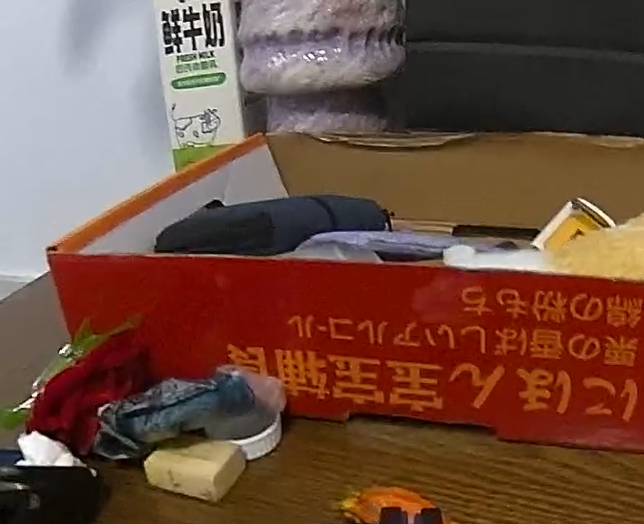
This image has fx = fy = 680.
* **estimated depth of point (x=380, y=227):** 15.3 in
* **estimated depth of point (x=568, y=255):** 9.5 in
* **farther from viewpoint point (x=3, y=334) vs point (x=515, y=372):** point (x=3, y=334)
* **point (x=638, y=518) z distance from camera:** 7.5 in
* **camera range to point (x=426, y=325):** 8.9 in
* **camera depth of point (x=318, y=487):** 9.0 in
